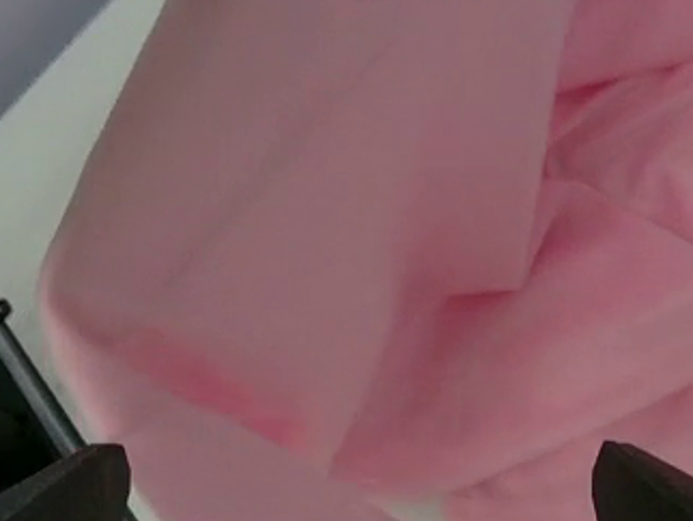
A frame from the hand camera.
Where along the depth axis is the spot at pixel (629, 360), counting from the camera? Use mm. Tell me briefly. About 423 millimeters from the camera.
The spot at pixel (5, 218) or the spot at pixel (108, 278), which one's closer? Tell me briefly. The spot at pixel (108, 278), I think.
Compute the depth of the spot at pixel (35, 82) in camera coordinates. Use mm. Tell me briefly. Estimated at 778 millimeters.
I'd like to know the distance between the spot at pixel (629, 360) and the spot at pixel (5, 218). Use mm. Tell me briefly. My estimate is 491 millimeters.
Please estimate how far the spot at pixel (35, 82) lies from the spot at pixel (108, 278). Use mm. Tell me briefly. I get 651 millimeters.
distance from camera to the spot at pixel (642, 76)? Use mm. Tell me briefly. Close to 500 millimeters.
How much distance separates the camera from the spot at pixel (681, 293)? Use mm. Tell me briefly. Approximately 431 millimeters.
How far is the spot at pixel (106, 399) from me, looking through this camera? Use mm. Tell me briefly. The depth is 192 millimeters.
